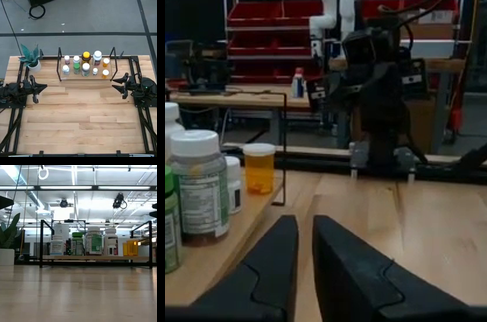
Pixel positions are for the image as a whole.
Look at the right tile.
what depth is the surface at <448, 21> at 3.328 meters
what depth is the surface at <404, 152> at 0.791 meters
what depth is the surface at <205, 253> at 0.381 meters
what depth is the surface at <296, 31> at 4.230 meters
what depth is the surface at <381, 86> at 0.606 meters
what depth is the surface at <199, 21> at 4.563 meters
